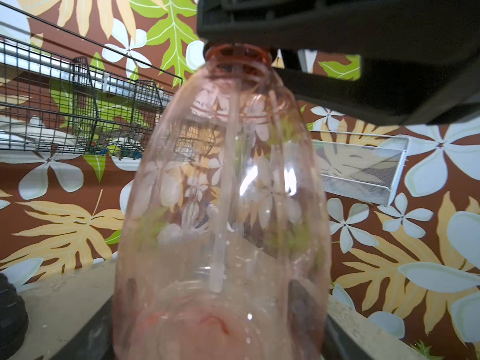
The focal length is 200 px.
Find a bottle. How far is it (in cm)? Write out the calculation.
Pixel: (217, 171)
Opposite edges: (128, 202), (324, 202)
Span in the image = 324 - 128 = 196 px
Real span ≈ 6.0 cm
Distance = focal length · real span / span in the image = 200 · 6.0 / 196 = 6.1 cm
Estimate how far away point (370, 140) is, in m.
0.532
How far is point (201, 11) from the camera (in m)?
0.075
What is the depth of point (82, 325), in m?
0.342
